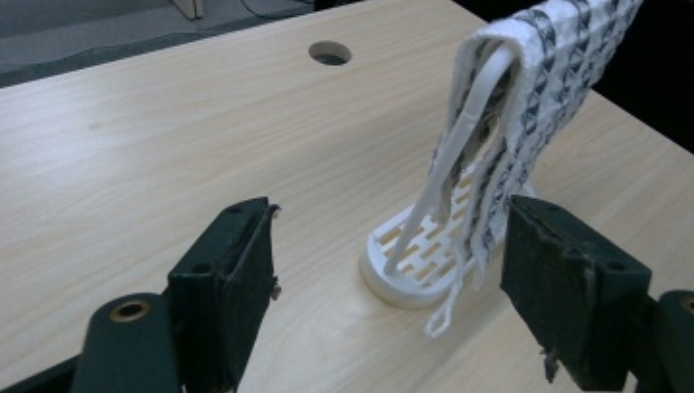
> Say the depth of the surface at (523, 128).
From the viewpoint of this photo, the surface at (523, 128) is 17.3cm away.
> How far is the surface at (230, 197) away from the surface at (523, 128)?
Taking depth into account, the surface at (230, 197) and the surface at (523, 128) are 22.8cm apart.
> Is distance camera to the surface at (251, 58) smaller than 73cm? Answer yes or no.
Yes
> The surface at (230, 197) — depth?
The estimated depth of the surface at (230, 197) from the camera is 32.9cm.
